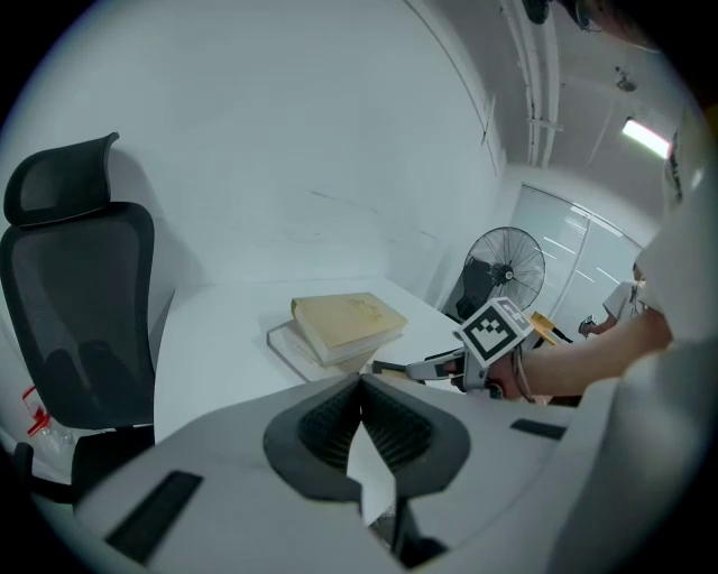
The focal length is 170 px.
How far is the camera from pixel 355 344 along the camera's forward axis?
0.282 metres

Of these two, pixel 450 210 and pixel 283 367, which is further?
pixel 450 210

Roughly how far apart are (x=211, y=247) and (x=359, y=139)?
22.23 inches

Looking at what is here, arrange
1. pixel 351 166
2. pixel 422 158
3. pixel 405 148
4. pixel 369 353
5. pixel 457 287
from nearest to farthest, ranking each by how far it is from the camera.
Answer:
pixel 369 353, pixel 351 166, pixel 405 148, pixel 422 158, pixel 457 287

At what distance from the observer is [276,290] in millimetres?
486

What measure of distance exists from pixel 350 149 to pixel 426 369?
64.3cm

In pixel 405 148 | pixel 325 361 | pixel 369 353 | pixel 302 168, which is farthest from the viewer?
pixel 405 148

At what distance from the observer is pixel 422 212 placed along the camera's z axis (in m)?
0.871

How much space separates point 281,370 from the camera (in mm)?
267

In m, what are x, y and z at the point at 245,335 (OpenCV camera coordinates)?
(-0.233, 0.098, 0.303)

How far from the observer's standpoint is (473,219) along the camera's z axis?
58.77 inches

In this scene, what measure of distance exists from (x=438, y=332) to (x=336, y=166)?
0.651 meters

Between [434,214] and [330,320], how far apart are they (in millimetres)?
993

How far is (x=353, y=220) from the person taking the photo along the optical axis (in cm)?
61.8

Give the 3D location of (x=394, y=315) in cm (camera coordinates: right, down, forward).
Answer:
(8.3, 6.5, 38.8)

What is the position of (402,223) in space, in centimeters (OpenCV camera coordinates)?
(21.8, -32.4, 80.5)

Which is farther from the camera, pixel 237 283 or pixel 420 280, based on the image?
pixel 420 280

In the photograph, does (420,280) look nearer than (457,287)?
Yes

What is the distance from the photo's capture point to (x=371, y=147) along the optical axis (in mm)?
499

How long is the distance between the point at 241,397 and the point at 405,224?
89.8cm

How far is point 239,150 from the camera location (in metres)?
0.293

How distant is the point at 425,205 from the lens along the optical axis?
33.85 inches

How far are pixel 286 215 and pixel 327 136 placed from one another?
0.895 feet
